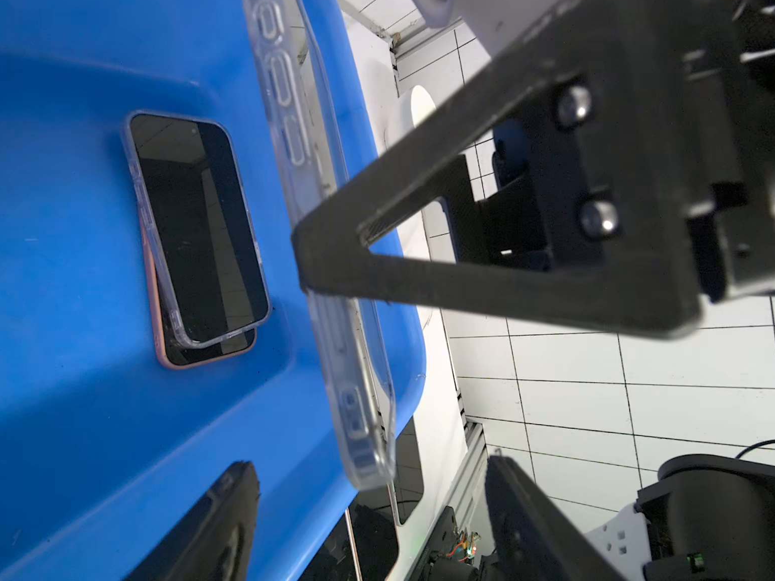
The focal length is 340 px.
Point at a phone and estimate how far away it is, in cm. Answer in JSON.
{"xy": [192, 204], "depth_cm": 23.3}
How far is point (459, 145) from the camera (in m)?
0.070
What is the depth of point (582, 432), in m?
0.591
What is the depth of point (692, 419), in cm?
50.5
